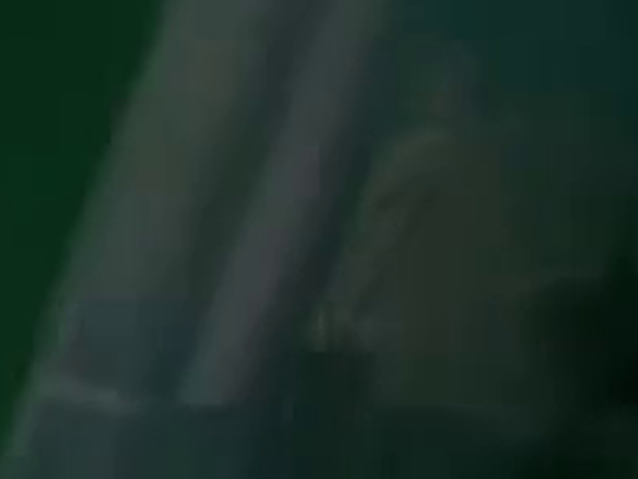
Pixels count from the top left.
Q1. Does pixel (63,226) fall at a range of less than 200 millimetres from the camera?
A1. No.

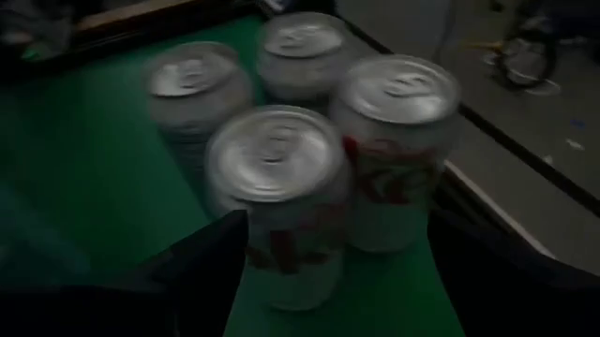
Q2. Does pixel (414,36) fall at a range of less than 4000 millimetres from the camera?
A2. Yes.

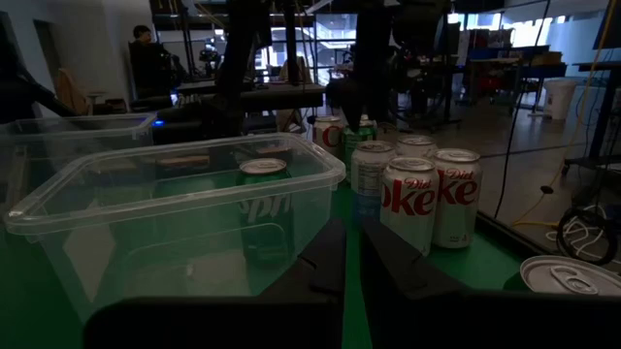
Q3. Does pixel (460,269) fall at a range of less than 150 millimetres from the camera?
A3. No.

